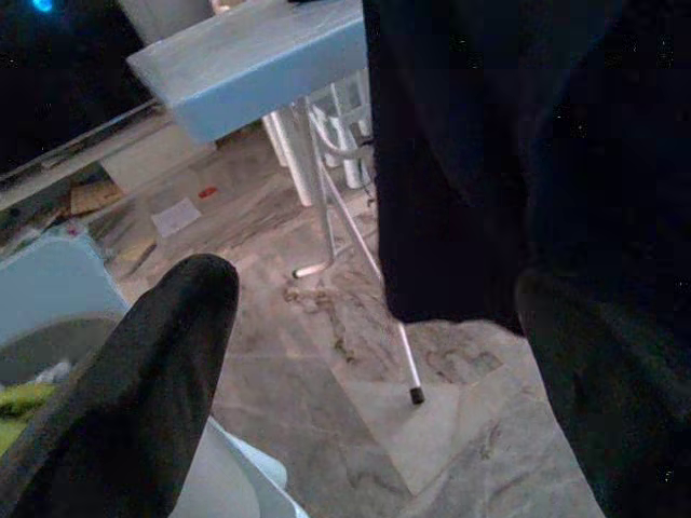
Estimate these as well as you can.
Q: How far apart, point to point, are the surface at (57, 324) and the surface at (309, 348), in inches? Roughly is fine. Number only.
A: 29
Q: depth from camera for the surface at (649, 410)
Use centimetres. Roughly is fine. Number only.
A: 6
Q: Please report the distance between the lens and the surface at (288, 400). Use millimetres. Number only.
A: 1042
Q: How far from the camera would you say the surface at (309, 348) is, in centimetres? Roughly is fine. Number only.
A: 115
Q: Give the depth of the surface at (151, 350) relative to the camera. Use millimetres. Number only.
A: 62
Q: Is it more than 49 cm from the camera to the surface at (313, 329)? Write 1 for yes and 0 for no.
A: 1
